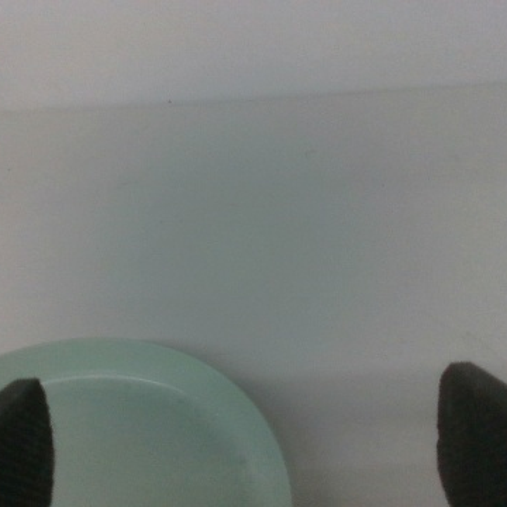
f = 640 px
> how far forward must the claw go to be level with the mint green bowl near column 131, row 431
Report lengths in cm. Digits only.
14.1
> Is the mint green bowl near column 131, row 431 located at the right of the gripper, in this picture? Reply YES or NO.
NO
